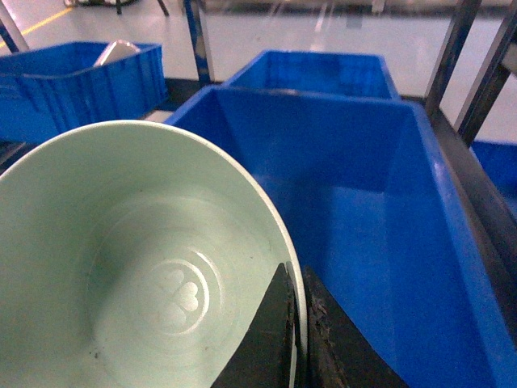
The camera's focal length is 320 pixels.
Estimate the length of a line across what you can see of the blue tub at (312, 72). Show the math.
Actual size ≈ 33.0 cm
Edges: (244, 68), (390, 77)
Size in the image = √((390 - 244)² + (77 - 68)²) = 146 px
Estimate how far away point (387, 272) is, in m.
0.456
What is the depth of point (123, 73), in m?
0.831
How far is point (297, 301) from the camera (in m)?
0.082
